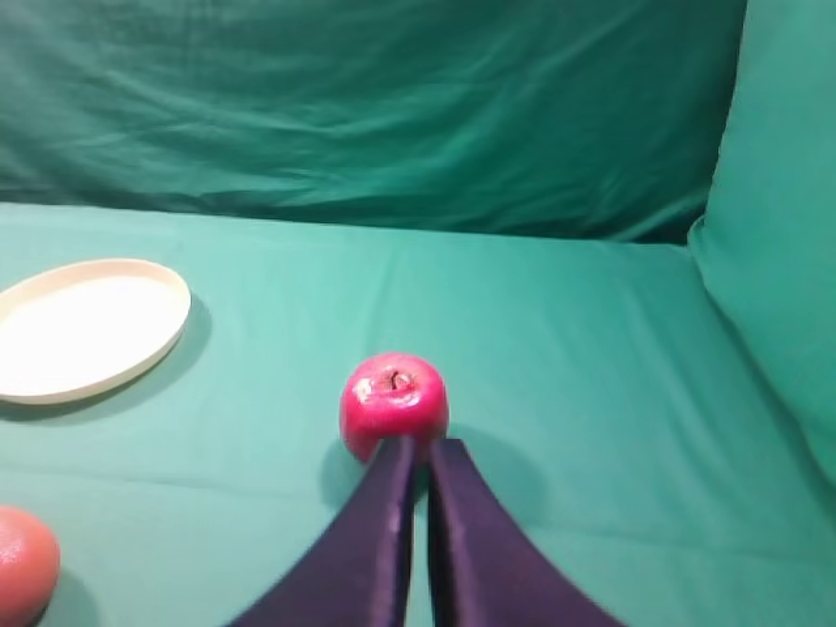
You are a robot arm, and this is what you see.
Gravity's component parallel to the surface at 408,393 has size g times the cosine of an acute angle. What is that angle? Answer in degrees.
83 deg

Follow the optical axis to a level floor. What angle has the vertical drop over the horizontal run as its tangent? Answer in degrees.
37 deg

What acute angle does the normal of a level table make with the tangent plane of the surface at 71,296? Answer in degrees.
85 deg

